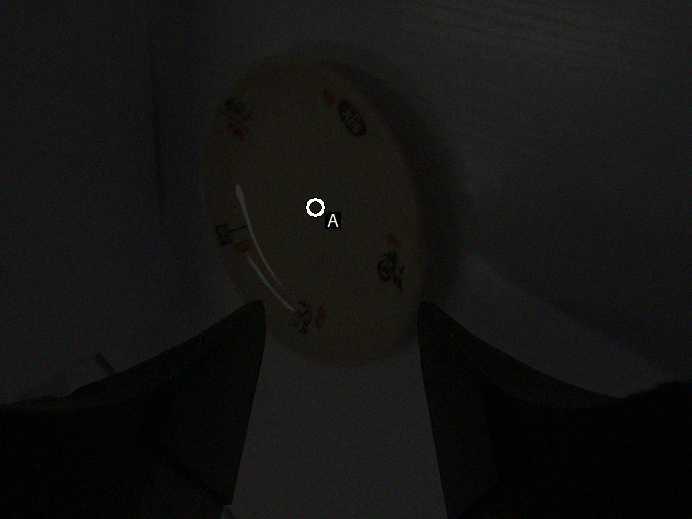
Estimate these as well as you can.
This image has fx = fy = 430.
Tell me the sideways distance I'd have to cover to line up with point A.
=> About 0.015 metres to the left.
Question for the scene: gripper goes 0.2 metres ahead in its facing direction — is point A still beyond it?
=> no
